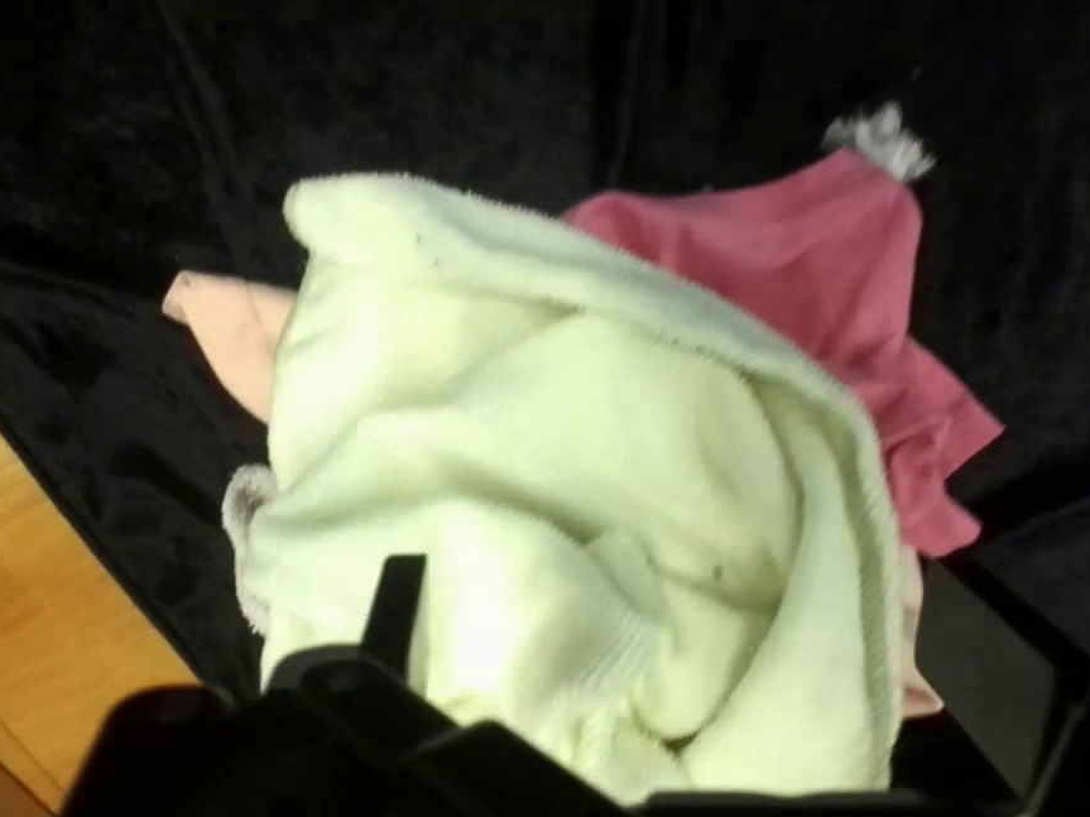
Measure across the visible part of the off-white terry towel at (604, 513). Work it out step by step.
True size ≈ 19.6 cm
Endpoints: (270, 415), (898, 601)
Size in the image = √((898 - 270)² + (601 - 415)²) = 655 px
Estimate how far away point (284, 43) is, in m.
0.329
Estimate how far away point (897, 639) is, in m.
0.264
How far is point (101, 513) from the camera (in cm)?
41.2
